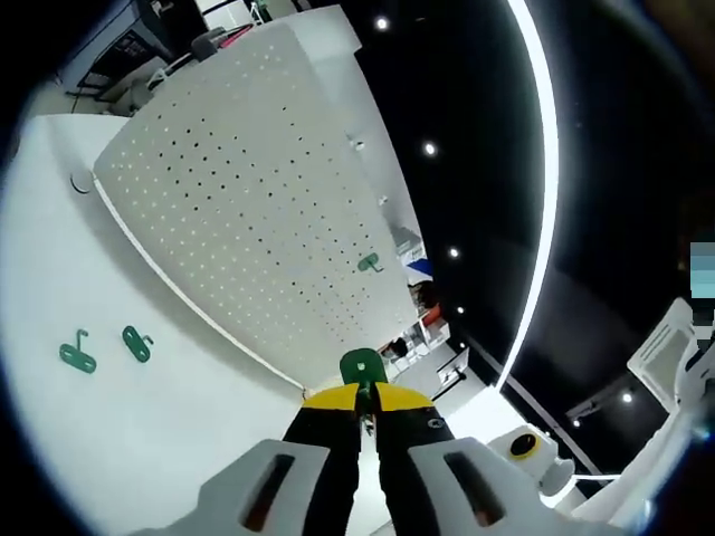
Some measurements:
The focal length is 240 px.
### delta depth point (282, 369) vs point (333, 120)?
roughly 21.1cm

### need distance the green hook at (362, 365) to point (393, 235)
roughly 333.3cm

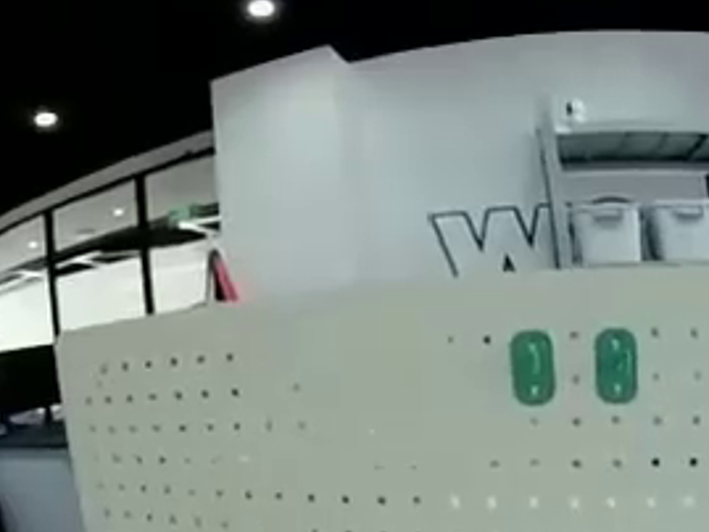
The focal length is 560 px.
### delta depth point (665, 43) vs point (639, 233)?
roughly 50.3cm

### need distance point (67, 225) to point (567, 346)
roughly 471.3cm

